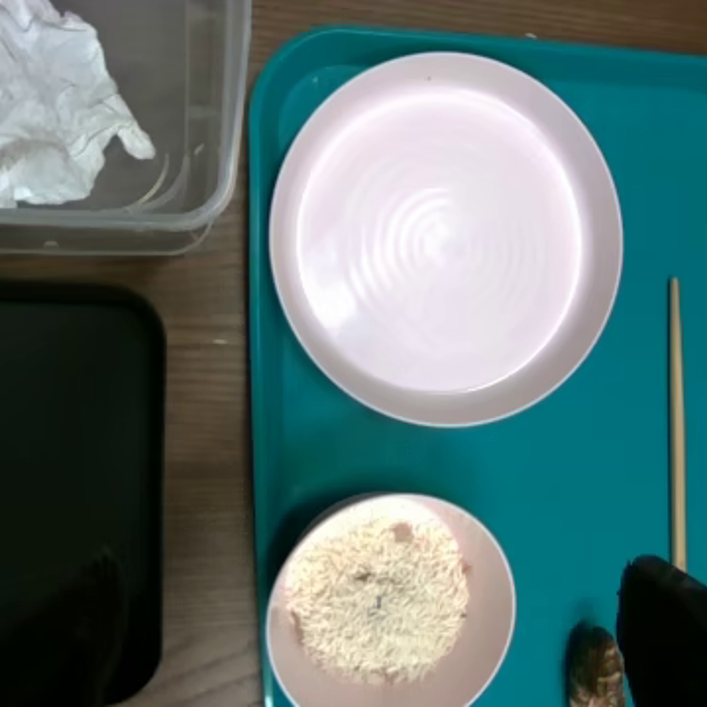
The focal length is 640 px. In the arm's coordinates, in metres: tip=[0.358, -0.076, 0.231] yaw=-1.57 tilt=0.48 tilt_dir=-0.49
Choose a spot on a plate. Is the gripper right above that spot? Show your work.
Plate: at (444, 222)
Spot straight below the gripper: (264, 404)
Gap right in the picture ≈ 0.093 m
Gap up in the picture ≈ 0.094 m
Picture right, in the arm's axes = (cos(yaw), sin(yaw)) = (cos(-1.57), sin(-1.57)) = (0.001, -1.000)
Picture up, in the arm's axes = (-sin(yaw), cos(yaw)) = (1.000, 0.001)
Move = gap right · picture right + gap up · picture up = 0.093 · (0.001, -1.000) + 0.094 · (1.000, 0.001) = (0.094, -0.093) m
Target = tip + move = (0.358, -0.076) + (0.094, -0.093) = (0.452, -0.169) m
Length of the move = √(0.094² + (-0.093)²) = 0.132 m
Lined up (within 0.02 m)? 0.132 ≥ 0.02, so no
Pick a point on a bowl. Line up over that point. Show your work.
Bowl: at (480, 656)
Spot straight below the gripper: (264, 404)
Gap right in the picture ≈ 0.107 m
Gap up in the picture ≈ -0.127 m
Picture right, in the arm's axes = (cos(yaw), sin(yaw)) = (cos(-1.57), sin(-1.57)) = (0.001, -1.000)
Picture up, in the arm's axes = (-sin(yaw), cos(yaw)) = (1.000, 0.001)
Move = gap right · picture right + gap up · picture up = 0.107 · (0.001, -1.000) + (-0.127) · (1.000, 0.001) = (-0.127, -0.107) m
Target = tip + move = (0.358, -0.076) + (-0.127, -0.107) = (0.231, -0.183) m
Length of the move = √((-0.127)² + (-0.107)²) = 0.166 m
Lined up to begin with (within 0.02 m)? 0.166 ≥ 0.02, so no
